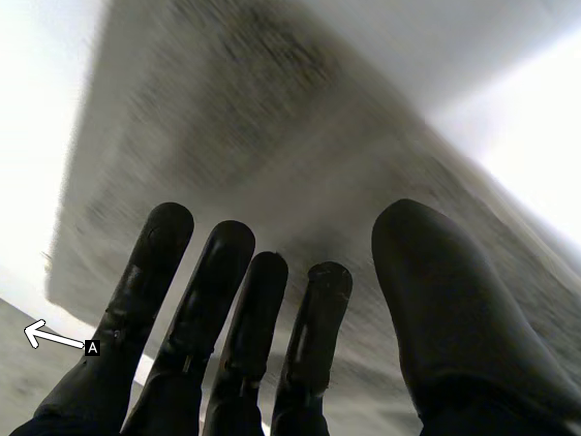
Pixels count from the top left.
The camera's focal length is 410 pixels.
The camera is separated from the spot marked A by 55 centimetres.
